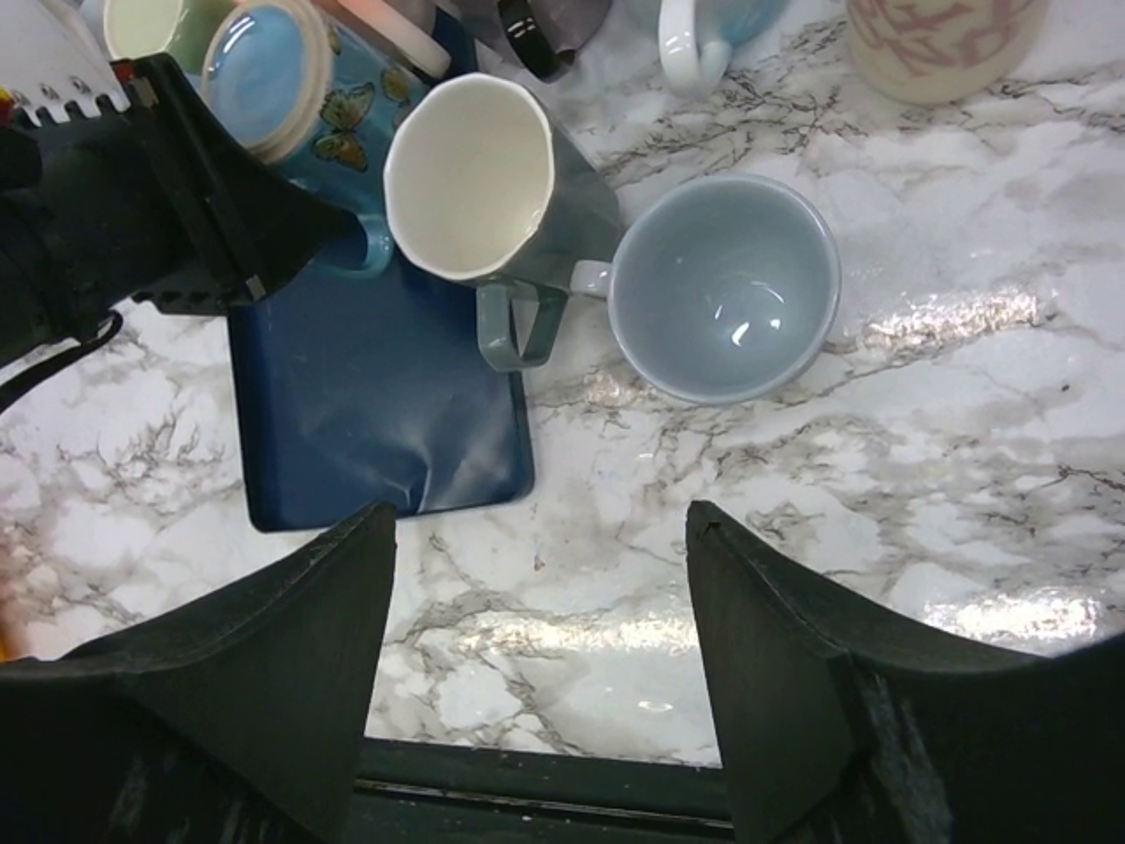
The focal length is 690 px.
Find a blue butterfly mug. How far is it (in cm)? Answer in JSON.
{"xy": [303, 92], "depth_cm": 31.4}
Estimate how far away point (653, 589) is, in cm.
36.7
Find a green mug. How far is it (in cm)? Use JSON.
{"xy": [143, 27], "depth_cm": 39.6}
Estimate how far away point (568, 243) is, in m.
0.300
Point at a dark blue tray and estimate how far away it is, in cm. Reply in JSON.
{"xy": [370, 394], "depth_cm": 43.9}
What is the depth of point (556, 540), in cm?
38.9
